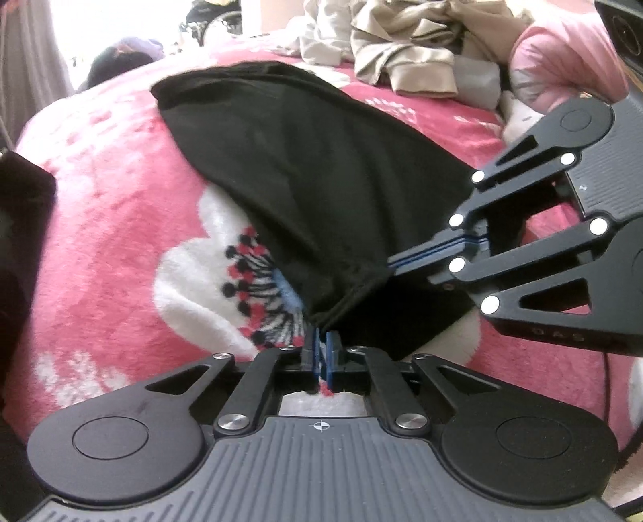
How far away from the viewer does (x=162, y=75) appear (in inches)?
20.08

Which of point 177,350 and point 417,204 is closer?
point 177,350

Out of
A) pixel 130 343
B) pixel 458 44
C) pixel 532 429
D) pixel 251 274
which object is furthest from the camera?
pixel 458 44

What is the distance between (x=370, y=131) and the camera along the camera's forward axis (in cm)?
30.4

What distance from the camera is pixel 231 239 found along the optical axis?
8.67 inches

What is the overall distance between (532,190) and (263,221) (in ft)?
0.582

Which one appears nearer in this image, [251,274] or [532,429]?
[532,429]

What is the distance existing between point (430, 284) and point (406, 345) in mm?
54

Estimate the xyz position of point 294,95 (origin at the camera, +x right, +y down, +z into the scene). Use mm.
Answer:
(-38, -221, 352)

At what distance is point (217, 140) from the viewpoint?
29.4 centimetres

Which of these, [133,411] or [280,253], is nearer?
[133,411]

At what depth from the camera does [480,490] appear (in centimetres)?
3.5

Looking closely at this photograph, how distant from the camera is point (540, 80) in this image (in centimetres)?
37.1

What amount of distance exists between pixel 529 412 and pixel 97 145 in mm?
509

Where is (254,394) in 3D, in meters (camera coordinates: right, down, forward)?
(-0.018, 0.034, 0.072)

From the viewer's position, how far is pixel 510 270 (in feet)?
0.300

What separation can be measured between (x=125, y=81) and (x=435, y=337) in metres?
0.809

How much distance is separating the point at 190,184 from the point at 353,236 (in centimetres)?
16.1

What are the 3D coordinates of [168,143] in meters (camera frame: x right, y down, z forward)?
(-0.186, -0.143, 0.307)

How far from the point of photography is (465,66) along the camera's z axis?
42.3 centimetres

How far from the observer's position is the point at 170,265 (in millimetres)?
201

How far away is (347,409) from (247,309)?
0.298ft

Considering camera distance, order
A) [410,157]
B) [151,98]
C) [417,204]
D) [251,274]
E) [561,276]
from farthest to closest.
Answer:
1. [151,98]
2. [410,157]
3. [417,204]
4. [251,274]
5. [561,276]
